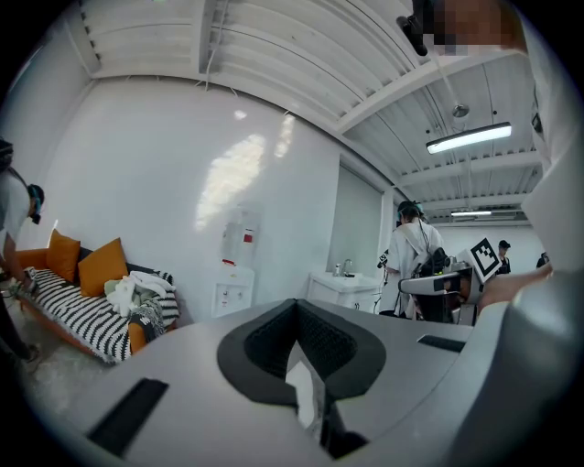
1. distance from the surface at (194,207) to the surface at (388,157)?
Around 293.9 centimeters.
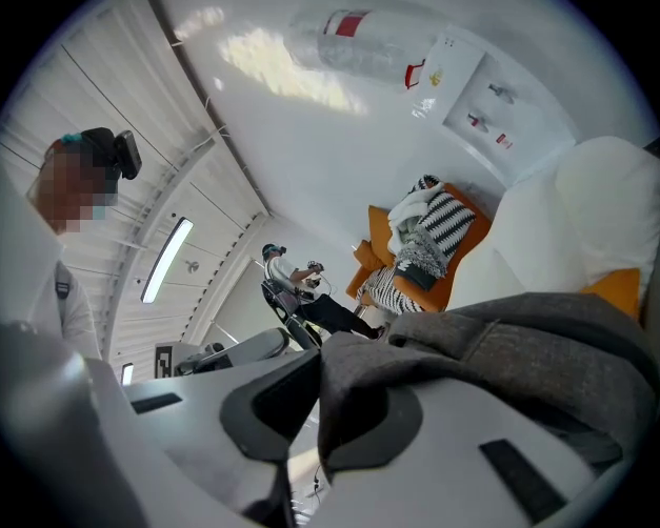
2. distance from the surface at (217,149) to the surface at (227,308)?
Around 296.3 centimeters.
